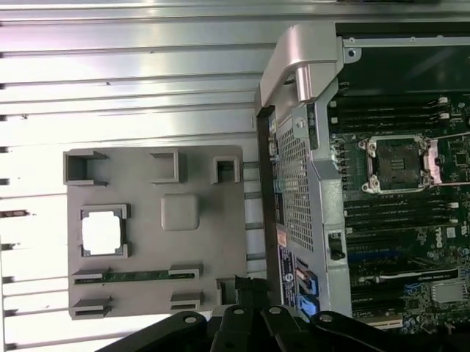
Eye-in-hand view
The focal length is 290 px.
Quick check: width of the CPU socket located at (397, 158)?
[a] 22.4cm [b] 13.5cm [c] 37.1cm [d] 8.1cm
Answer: d
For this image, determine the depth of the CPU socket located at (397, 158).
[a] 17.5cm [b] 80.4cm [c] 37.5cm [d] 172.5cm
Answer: c
